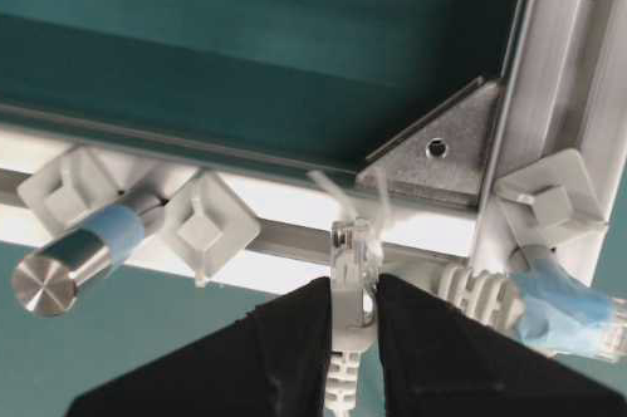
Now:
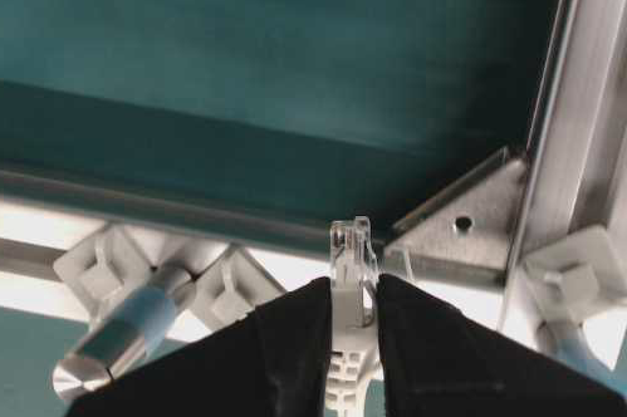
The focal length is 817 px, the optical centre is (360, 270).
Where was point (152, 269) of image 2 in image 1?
[119, 192]
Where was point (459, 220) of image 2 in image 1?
[432, 145]
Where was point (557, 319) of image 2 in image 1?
[530, 243]
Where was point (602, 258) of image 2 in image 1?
[575, 180]
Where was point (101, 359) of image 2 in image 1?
[63, 263]
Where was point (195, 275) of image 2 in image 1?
[164, 200]
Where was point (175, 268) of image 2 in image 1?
[143, 192]
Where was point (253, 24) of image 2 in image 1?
out of view
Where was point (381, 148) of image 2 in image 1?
[354, 79]
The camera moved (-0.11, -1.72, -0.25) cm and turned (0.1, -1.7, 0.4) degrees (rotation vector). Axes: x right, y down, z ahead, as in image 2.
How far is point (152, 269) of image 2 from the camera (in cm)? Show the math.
Same point in image 1: (119, 192)
Lens distortion: small
With the camera's turn undone = (119, 192) rotated by (-0.1, 1.7, -0.4) degrees = (145, 196)
Parallax in y = 196 - 269 = -73 px
Pixels from centre = 196 - 270 = -74 px
Depth = (focal length * move down - pixels from centre * move ahead) / parallax = (817 * (-1.72) - (-74) * (-0.25)) / (-73) = (-1405.24 - 18.5) / (-73) = -1423.74 / (-73) = 19.5 cm
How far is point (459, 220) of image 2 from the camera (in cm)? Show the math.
Same point in image 1: (432, 145)
Lens distortion: small
With the camera's turn undone = (432, 145) rotated by (-0.1, 1.7, -0.4) degrees = (456, 145)
Parallax in y = 145 - 220 = -75 px
Pixels from centre = 145 - 270 = -125 px
Depth = (focal length * move down - pixels from centre * move ahead) / parallax = (817 * (-1.72) - (-125) * (-0.25)) / (-75) = (-1405.24 - 31.25) / (-75) = -1436.49 / (-75) = 19.2 cm
